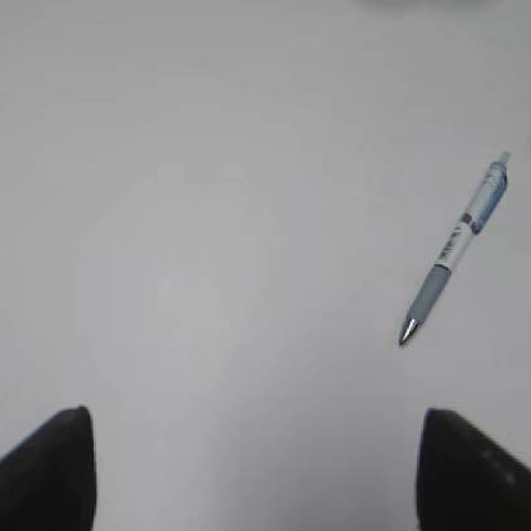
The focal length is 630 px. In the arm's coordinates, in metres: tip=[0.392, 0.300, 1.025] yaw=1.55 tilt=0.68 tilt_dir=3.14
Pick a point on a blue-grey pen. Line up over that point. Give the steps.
Blue-grey pen: at (489, 193)
Spot straight below the gripper: (249, 474)
Gap right in the picture: about 0.150 m
Gap up in the picture: about 0.173 m
Picture right, in the arm's axes = (cos(yaw), sin(yaw)) = (cos(1.55), sin(1.55)) = (0.021, 1.000)
Picture up, in the arm's axes = (-sin(yaw), cos(yaw)) = (-1.000, 0.021)
Move = gap right * picture right + gap up * picture up = 0.150 * (0.021, 1.000) + 0.173 * (-1.000, 0.021) = (-0.170, 0.154) m
New position = tip + move = (0.392, 0.300) + (-0.170, 0.154) = (0.222, 0.454) m
Length of the move = sqrt((-0.170)^2 + 0.154^2) = 0.229 m
Already lined up (within 0.02 m)? 0.229 >= 0.02, so no
